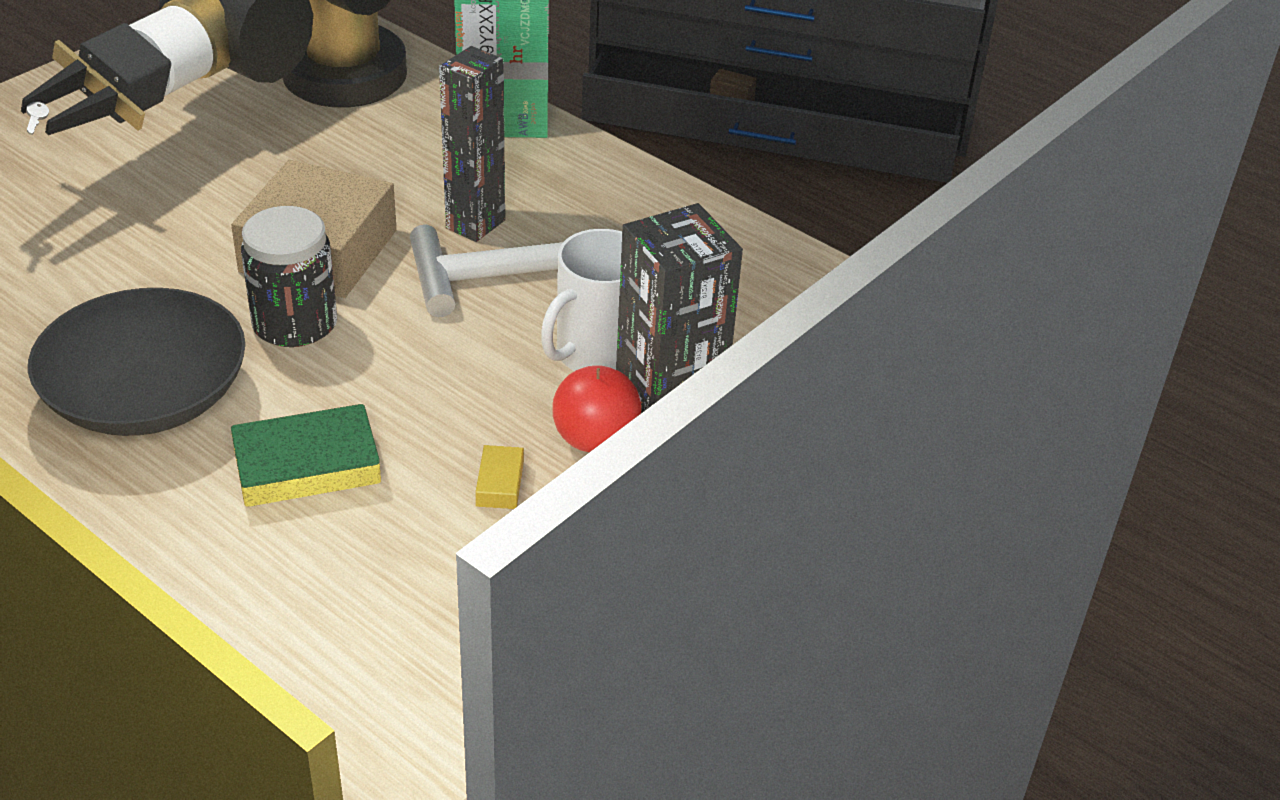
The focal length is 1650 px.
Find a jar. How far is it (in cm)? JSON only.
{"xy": [288, 276], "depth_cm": 142.0}
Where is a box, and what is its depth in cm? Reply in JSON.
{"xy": [473, 142], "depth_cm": 153.2}
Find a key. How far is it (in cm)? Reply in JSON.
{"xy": [36, 114], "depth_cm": 149.1}
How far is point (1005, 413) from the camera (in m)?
1.134
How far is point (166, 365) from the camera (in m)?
1.447
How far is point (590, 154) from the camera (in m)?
1.734
